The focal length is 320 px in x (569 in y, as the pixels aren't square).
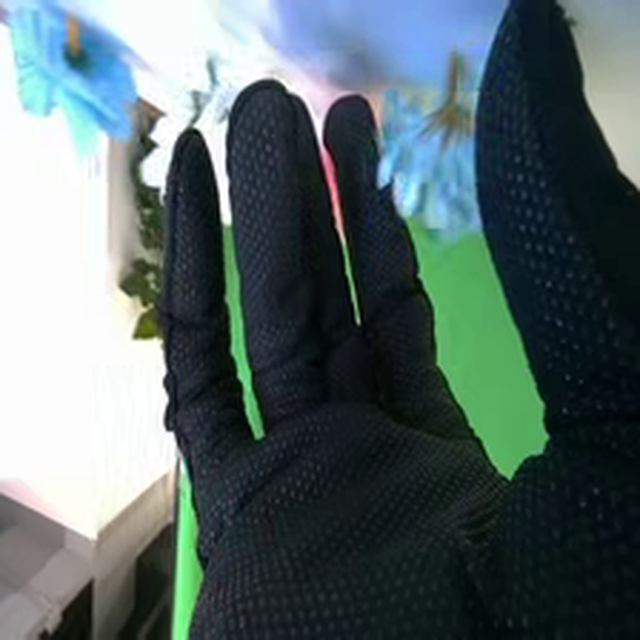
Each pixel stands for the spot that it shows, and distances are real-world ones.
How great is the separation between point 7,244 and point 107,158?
3.409 feet

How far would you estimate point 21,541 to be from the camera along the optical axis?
10.130 ft

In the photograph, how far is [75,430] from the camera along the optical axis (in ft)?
9.734

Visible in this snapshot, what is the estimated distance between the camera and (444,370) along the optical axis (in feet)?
2.596

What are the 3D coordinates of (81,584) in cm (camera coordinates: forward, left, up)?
(296.8, 224.4, -139.5)

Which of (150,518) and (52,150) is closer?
(52,150)

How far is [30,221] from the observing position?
111.57 inches

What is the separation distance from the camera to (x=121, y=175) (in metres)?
2.925

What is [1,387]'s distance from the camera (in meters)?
2.980

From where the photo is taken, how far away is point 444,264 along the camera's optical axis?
0.781 metres

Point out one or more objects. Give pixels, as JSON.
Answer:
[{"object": "blurred white flower", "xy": [204, 90]}, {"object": "paler blue flower", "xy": [432, 161]}]

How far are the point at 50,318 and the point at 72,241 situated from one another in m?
0.467

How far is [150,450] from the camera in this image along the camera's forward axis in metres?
3.606

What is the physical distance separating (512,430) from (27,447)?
3.977m

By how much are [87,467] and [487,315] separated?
3.506 meters

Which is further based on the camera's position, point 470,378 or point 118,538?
point 118,538

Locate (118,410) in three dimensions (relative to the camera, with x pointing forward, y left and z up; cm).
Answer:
(316.4, 202.0, -51.5)
